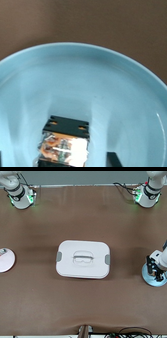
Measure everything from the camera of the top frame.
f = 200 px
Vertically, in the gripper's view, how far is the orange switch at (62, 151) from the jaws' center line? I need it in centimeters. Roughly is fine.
Up: 2 centimetres.
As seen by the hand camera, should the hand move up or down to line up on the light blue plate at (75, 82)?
Up.
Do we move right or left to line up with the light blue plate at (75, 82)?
Right.
